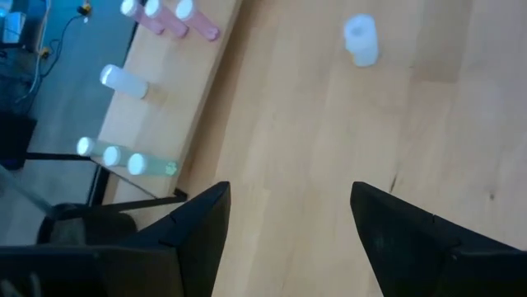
Give me the width of the white bottle at x=359, y=27, please.
Around 34 mm
Who's farther from the camera here, the white bottle at x=359, y=27 or the white cap at x=137, y=160?
The white cap
